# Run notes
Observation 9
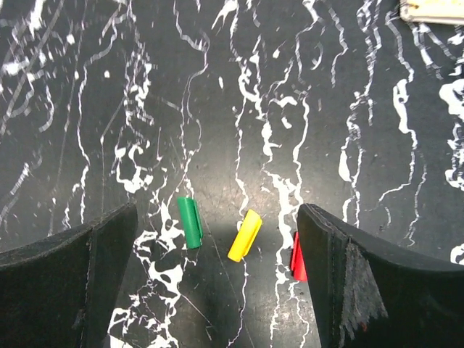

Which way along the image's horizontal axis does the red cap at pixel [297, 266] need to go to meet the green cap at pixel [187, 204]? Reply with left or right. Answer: left
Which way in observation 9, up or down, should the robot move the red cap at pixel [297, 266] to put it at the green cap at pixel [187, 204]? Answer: up
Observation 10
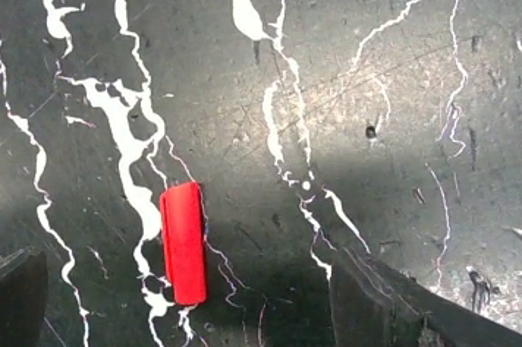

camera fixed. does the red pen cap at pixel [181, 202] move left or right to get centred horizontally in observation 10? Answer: right
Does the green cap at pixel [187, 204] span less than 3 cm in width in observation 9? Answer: yes
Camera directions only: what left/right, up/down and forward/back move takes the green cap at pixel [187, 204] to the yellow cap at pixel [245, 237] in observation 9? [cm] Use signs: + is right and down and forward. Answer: (4.6, 2.6, -0.1)
